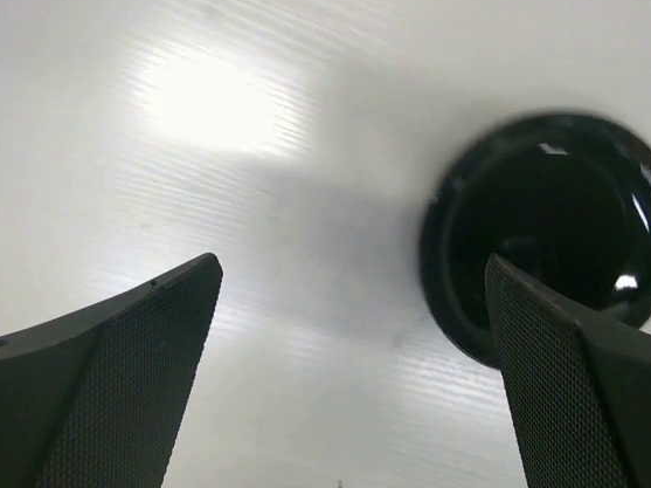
How far forward along the gripper's pointing direction does the small black dish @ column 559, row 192 sit relative to the gripper's fingertips? Roughly is fine. Tell me briefly. Answer: Roughly 9cm.
I need to center on the small black dish. Shift left or right? Tell me briefly. Answer: My answer: right.
